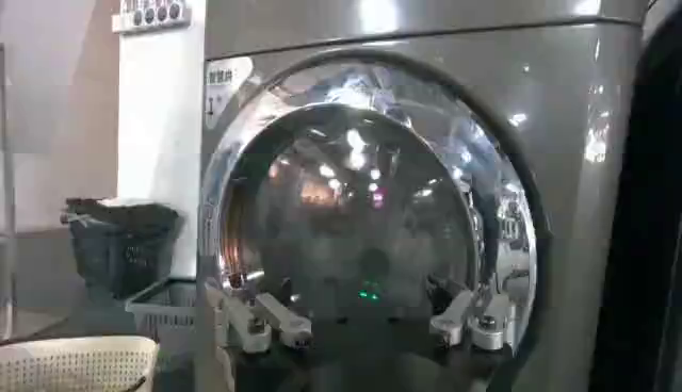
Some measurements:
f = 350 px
> I want to know how far the spot at pixel <323, 94> is from the camera.
Depth: 526 millimetres.
> What depth does the camera see the dryer door at <362, 203> at?
Roughly 542 millimetres.
> Range to the spot at pixel <469, 240>?
Its depth is about 462 millimetres.
> From where this photo was taken, how far away is the spot at pixel <460, 215>?
Looks like 473 millimetres.
> how far away is the dryer door at <362, 203> from the spot at pixel <460, 215>
About 146 millimetres, straight-line.
> How far off is the spot at pixel <217, 273> from whoever took this picture?
Roughly 622 millimetres.
> what depth is the spot at pixel <524, 182> at
It's about 422 millimetres away.
> Estimate how far from the lens the spot at pixel <579, 323> is.
It's roughly 416 millimetres from the lens.
